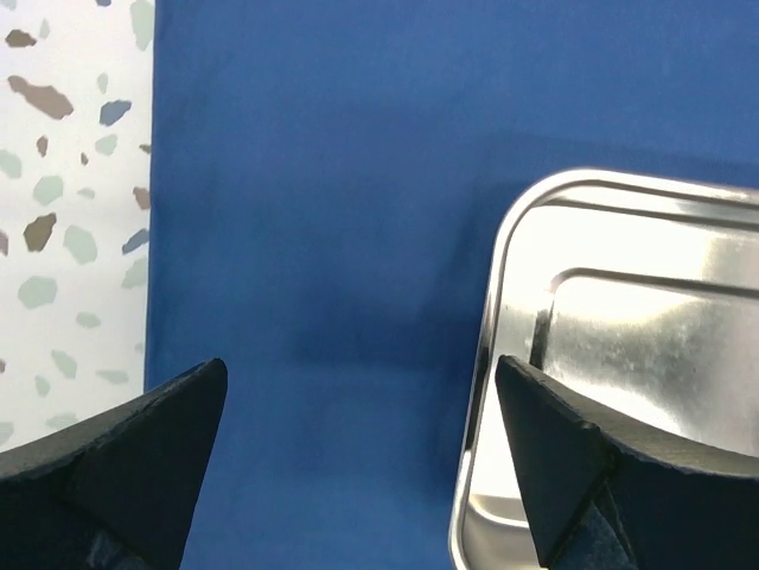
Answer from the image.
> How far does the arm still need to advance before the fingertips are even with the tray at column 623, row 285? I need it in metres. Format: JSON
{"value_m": 0.050}
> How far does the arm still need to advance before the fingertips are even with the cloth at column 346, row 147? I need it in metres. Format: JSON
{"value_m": 0.093}
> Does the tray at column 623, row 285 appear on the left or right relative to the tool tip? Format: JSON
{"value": "right"}
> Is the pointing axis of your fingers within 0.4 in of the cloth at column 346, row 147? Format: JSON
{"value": false}
